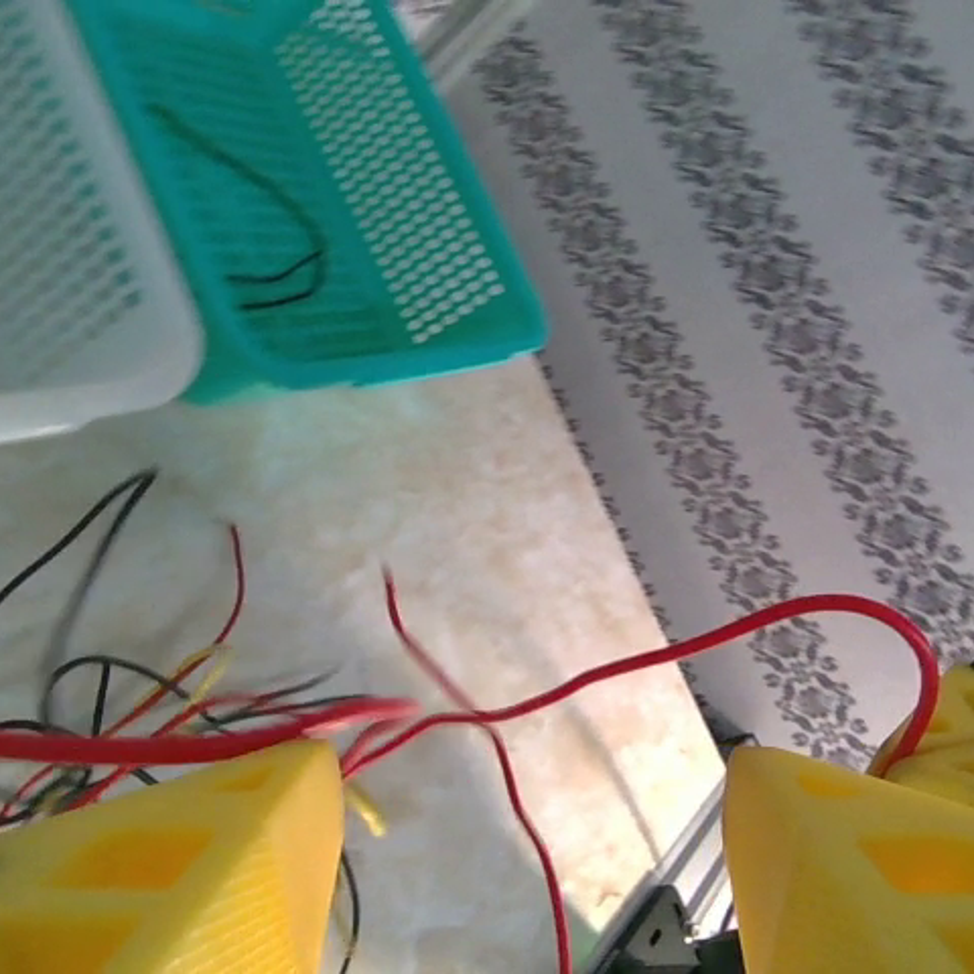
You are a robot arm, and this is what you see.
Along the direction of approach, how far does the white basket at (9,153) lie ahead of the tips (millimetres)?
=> The white basket at (9,153) is 310 mm ahead.
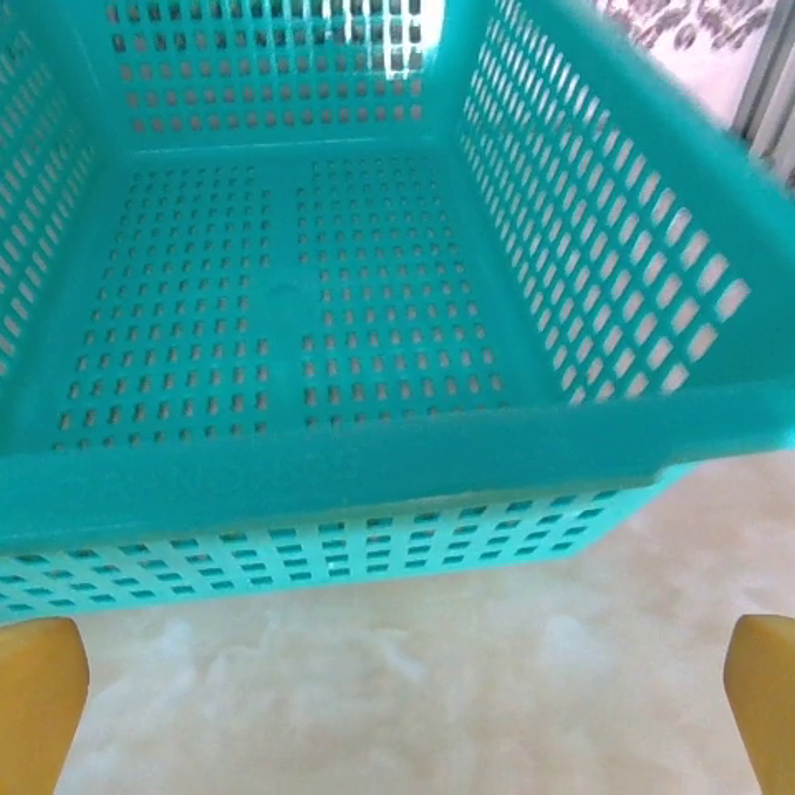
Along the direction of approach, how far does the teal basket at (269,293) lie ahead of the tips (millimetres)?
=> The teal basket at (269,293) is 212 mm ahead.
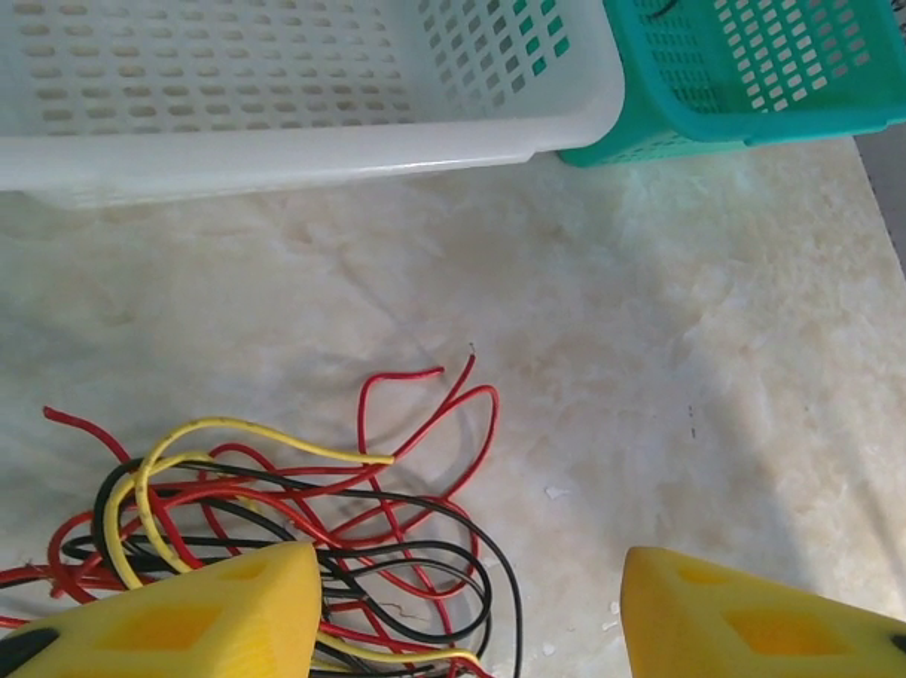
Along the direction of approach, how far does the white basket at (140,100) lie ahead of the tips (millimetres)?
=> The white basket at (140,100) is 208 mm ahead.
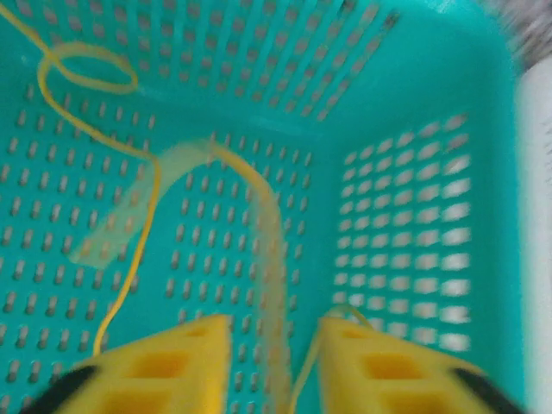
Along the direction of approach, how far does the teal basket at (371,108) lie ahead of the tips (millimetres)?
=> The teal basket at (371,108) is 125 mm ahead.
